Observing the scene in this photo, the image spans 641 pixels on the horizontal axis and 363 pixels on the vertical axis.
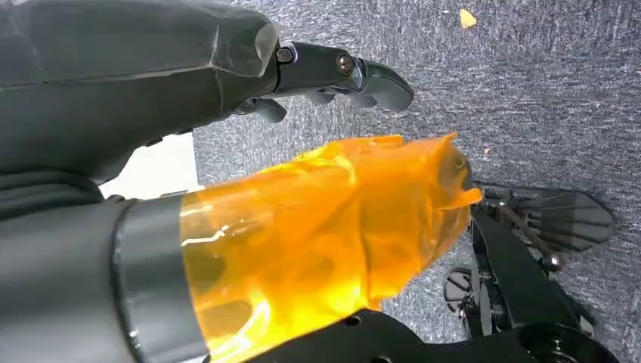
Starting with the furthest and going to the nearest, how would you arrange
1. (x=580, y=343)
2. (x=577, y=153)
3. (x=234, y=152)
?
1. (x=234, y=152)
2. (x=577, y=153)
3. (x=580, y=343)

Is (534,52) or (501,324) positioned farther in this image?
(534,52)

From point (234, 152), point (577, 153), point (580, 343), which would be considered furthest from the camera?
point (234, 152)

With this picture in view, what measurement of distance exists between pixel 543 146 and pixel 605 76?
123 millimetres

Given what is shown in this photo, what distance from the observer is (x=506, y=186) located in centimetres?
57.6

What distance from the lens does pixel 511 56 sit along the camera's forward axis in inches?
21.13

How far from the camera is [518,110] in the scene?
0.545 meters

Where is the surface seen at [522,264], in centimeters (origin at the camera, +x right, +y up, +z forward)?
(20.8, -8.3, 33.3)

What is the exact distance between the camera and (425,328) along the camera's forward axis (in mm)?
787

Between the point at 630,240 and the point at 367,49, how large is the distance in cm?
57.0

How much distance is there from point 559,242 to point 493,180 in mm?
141

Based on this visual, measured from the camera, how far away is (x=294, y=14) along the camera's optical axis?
2.741 feet

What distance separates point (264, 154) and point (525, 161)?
2.258ft

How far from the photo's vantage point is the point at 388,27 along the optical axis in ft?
2.212

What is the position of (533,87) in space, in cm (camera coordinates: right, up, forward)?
(34.5, 15.4, 52.4)

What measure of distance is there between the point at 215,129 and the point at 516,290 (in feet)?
3.509

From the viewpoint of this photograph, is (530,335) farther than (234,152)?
No

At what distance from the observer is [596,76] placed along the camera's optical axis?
0.470 metres

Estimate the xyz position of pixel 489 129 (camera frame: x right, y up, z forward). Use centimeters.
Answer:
(30.3, 9.4, 58.1)

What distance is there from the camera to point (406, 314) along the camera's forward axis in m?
0.820

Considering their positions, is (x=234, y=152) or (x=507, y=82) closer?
(x=507, y=82)

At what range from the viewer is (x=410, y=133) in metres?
0.682

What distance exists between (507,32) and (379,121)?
0.923 feet
